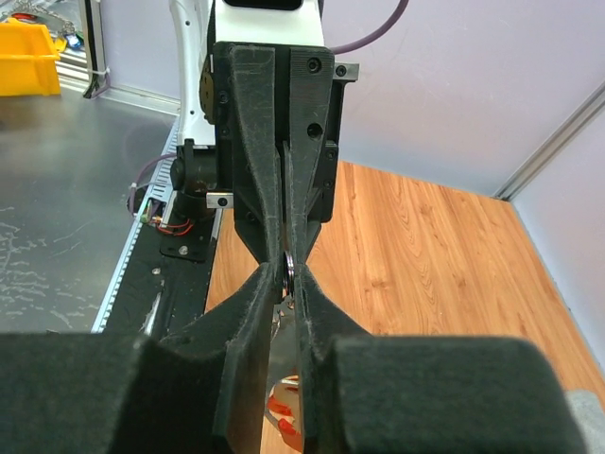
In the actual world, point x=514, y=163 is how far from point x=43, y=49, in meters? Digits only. 1.062
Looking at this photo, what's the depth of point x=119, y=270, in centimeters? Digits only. 50.9
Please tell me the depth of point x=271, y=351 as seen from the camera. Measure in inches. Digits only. 6.0
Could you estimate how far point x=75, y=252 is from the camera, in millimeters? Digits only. 508
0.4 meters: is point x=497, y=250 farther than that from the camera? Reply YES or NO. YES
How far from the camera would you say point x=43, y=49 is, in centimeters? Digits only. 67.7
